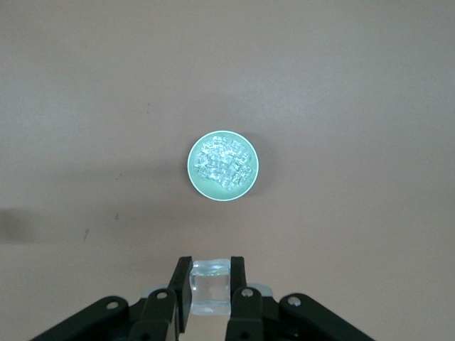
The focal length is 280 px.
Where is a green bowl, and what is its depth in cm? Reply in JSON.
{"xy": [207, 187], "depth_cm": 54.9}
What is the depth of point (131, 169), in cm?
57.7
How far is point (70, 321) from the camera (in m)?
0.10
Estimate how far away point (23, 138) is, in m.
0.57
